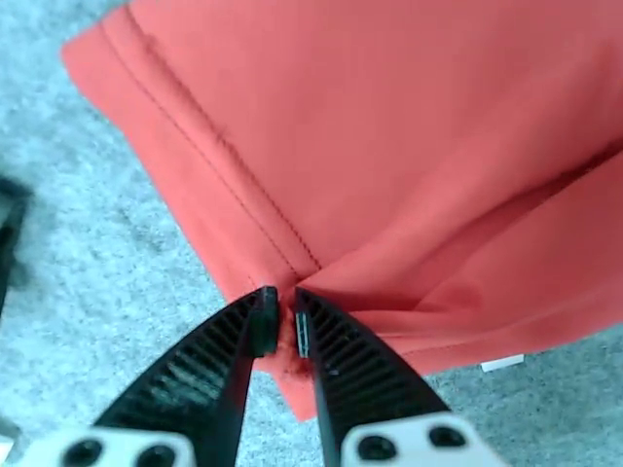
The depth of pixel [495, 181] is 117 mm.
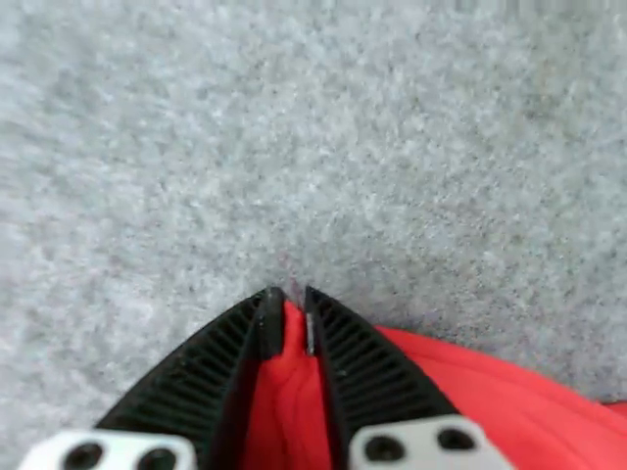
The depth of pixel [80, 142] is 113 mm.
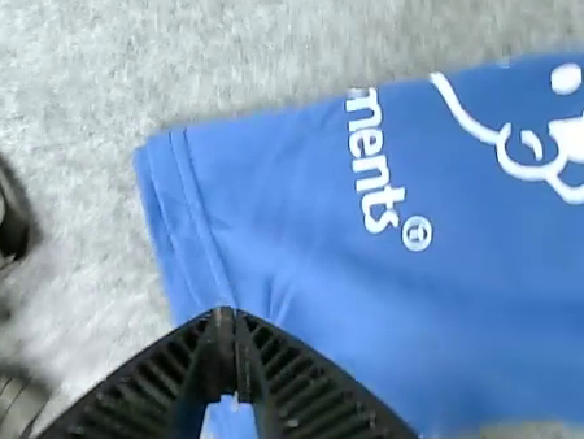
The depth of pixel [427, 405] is 245 mm.
